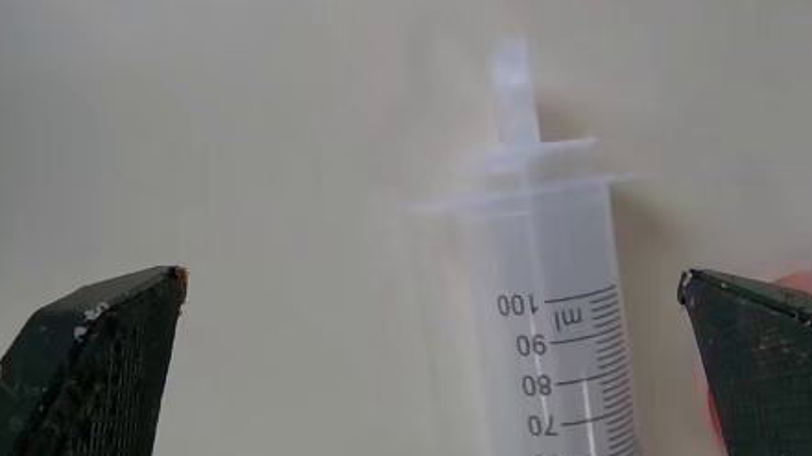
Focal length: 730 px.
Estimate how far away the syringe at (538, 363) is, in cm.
17.9
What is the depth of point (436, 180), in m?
0.200
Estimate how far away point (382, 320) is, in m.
0.200
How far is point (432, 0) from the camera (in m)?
0.200
